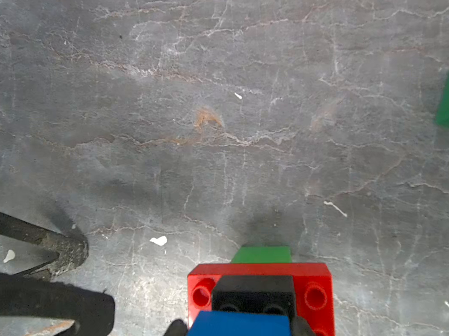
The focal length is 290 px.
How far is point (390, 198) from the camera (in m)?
0.172
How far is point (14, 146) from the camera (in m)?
0.214
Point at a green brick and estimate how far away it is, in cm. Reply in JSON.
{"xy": [248, 253], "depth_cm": 16.5}
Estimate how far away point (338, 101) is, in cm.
18.0
